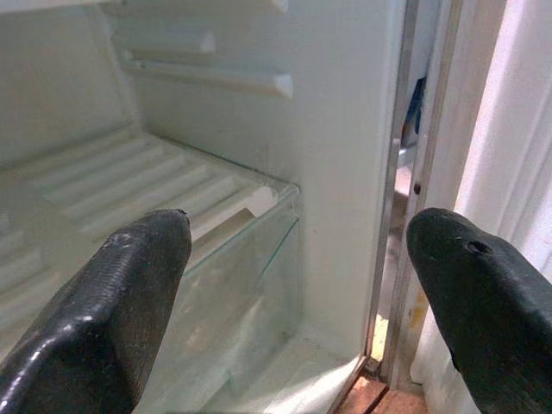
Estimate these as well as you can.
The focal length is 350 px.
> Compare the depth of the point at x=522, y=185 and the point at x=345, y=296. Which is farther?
The point at x=345, y=296.
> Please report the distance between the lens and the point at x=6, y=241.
24.4 cm.
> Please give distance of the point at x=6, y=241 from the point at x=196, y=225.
13.2 cm.
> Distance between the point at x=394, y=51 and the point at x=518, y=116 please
8.4 cm.
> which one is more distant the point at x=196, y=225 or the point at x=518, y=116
The point at x=196, y=225.
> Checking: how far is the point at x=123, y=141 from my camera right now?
37.8 cm.
